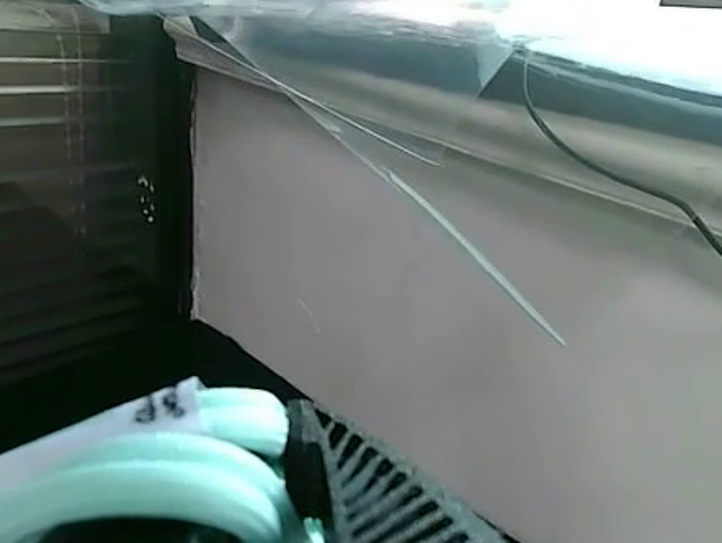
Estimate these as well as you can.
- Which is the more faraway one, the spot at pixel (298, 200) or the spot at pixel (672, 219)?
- The spot at pixel (298, 200)
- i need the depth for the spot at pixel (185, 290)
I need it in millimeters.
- Approx. 693 mm
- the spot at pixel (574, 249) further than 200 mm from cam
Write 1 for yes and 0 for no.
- 1
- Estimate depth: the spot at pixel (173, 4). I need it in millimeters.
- Approx. 435 mm
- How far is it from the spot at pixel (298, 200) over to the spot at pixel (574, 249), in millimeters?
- Approx. 223 mm
